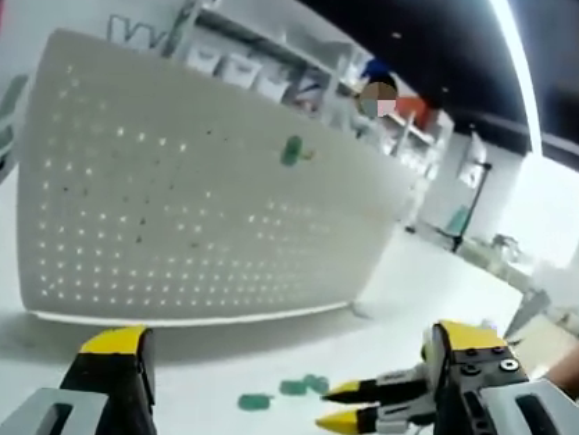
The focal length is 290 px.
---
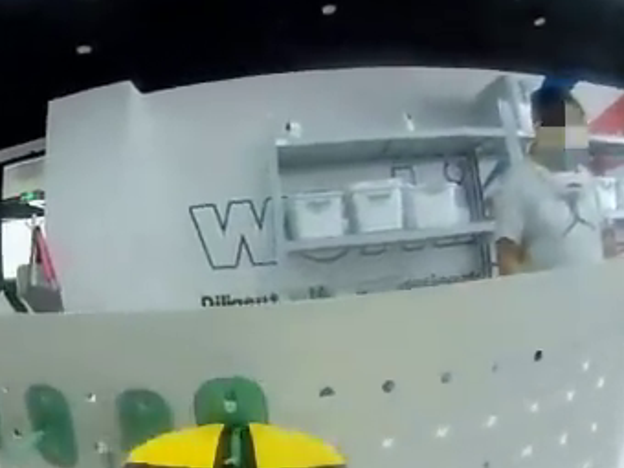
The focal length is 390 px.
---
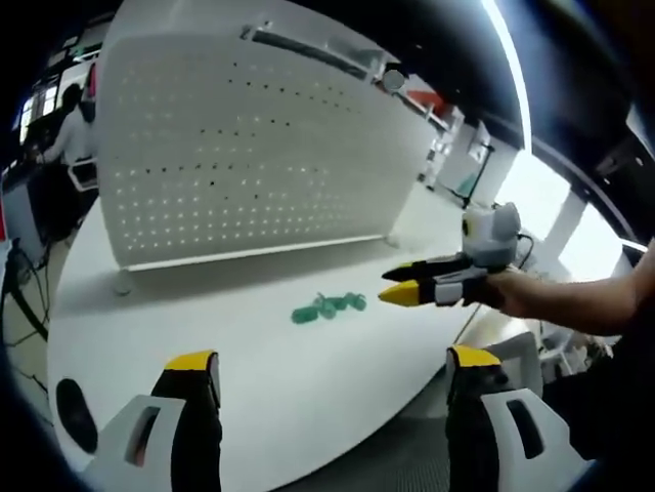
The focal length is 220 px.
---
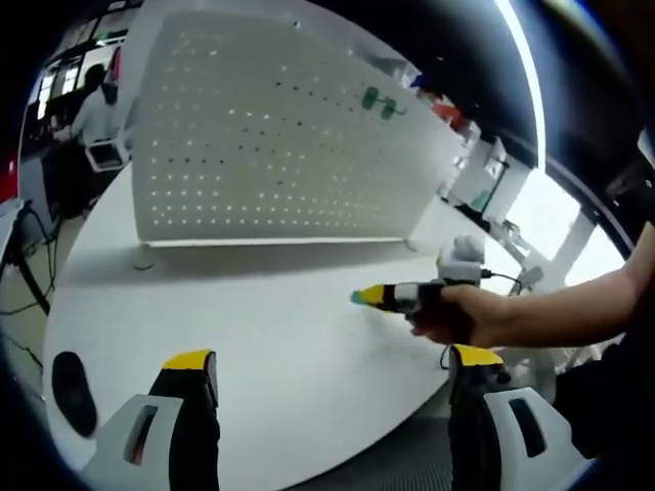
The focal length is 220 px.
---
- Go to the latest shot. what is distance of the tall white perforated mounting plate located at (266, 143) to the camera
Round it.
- 0.29 m.
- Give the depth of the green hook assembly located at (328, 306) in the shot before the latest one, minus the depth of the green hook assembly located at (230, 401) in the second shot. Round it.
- 0.26 m.
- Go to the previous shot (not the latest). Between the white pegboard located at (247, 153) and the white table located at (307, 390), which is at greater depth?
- The white pegboard.
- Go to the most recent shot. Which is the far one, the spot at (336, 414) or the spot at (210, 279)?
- The spot at (210, 279).
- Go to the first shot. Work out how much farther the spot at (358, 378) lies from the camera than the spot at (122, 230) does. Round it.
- 0.14 m.
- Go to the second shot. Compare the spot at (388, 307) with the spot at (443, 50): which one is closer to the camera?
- The spot at (388, 307).
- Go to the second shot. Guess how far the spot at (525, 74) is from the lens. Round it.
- 2.95 m.
